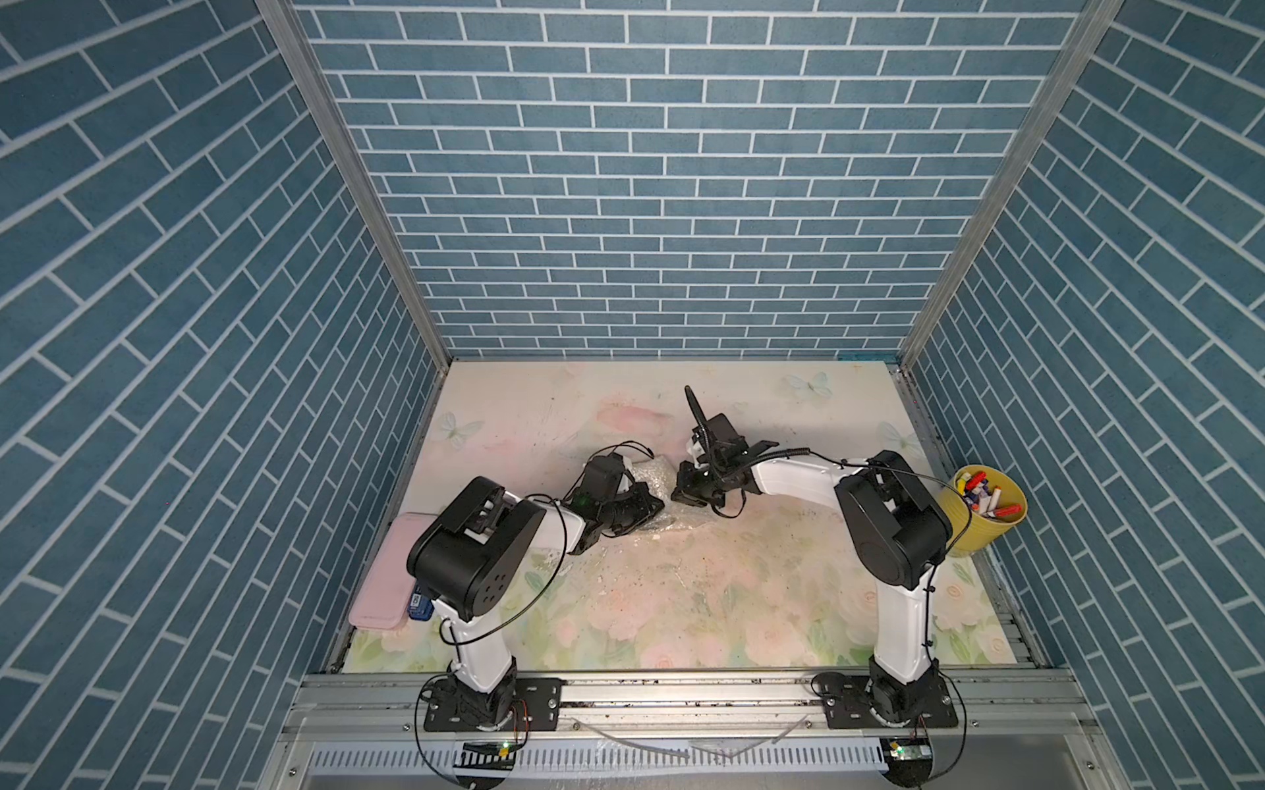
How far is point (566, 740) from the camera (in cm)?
72.5
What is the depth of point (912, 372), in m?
1.274
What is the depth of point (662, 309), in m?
1.149
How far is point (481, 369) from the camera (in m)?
1.219
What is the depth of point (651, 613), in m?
0.843
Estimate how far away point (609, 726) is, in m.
0.742
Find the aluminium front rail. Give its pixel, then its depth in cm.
(324, 704), 76.1 cm
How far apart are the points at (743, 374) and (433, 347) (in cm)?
77.8
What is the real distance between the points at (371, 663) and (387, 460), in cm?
39.6
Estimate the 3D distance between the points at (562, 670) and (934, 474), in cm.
83.7
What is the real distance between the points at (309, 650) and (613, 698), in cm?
50.3
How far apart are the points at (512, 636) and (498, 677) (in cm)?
19.1
